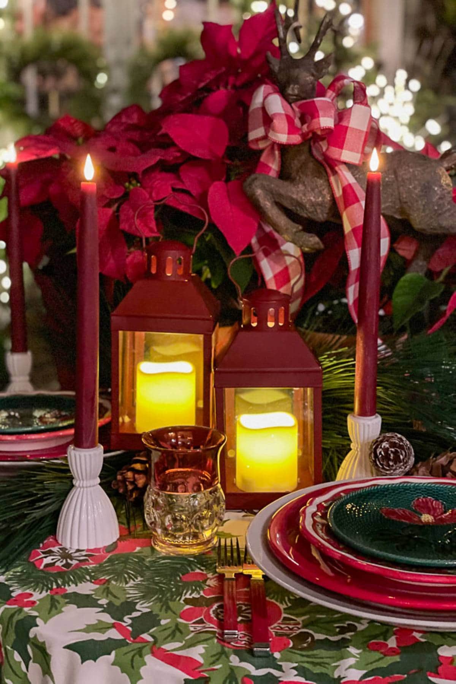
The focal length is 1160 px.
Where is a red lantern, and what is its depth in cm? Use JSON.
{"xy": [267, 406], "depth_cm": 115.7}
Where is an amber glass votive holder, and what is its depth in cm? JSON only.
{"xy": [183, 488], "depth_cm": 108.2}
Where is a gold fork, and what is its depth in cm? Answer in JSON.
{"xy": [257, 607], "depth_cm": 96.2}
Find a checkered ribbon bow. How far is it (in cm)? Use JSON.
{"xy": [331, 153], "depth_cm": 130.7}
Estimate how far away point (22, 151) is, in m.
1.418
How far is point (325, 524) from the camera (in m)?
1.015
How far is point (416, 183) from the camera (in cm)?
131.8
